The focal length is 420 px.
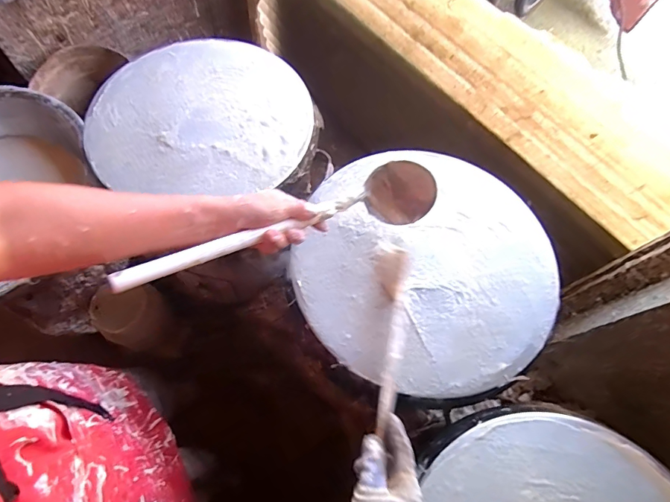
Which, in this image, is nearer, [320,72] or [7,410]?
[7,410]

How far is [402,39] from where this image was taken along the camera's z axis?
125.7cm

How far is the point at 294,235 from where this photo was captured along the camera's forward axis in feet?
1.61

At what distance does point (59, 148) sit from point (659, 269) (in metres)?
1.33

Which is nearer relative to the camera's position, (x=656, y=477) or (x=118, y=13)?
(x=656, y=477)

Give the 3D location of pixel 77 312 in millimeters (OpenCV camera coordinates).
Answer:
(-653, 157, 1008)

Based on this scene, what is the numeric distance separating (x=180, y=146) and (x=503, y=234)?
1.719 feet

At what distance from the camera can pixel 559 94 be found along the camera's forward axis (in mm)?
979

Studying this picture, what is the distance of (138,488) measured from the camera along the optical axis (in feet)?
1.76

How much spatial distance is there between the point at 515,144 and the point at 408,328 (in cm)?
78.3

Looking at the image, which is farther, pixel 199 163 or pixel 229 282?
pixel 229 282

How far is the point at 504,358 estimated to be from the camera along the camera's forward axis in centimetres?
57.1

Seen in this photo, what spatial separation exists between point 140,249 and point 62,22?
1317mm

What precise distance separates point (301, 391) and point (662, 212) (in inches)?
39.69

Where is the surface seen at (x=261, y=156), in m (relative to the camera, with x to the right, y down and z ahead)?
(-0.120, -0.153, 0.671)

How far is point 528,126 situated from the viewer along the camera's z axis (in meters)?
1.08

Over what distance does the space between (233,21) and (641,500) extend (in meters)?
1.81

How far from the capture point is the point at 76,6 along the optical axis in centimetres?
125.3

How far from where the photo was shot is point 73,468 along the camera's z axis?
389mm

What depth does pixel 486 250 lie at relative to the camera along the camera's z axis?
0.63 meters

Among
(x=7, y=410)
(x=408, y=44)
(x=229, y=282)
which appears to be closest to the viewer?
(x=7, y=410)

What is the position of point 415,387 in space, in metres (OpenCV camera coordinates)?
(0.101, 0.175, 0.545)

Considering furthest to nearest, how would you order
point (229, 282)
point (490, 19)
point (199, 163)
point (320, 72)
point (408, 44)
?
point (320, 72)
point (408, 44)
point (490, 19)
point (229, 282)
point (199, 163)
